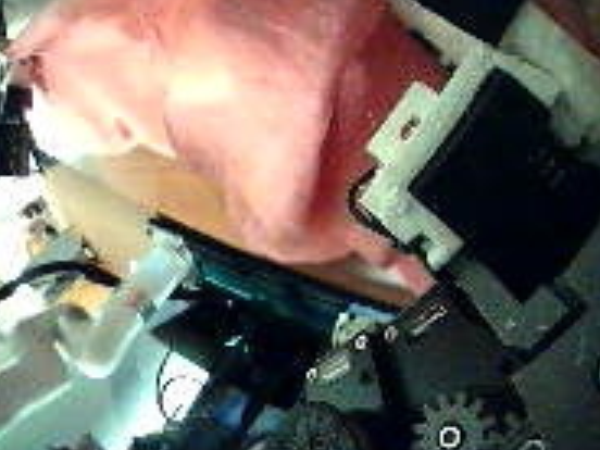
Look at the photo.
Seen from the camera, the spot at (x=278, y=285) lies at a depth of 44.0 centimeters.
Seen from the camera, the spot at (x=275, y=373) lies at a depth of 47.7 centimeters.
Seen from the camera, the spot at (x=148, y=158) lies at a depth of 26.7 centimeters.
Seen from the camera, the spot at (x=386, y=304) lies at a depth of 38.4 centimeters.
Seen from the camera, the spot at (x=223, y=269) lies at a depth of 48.5 centimeters.
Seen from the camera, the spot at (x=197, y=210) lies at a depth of 29.3 centimeters.
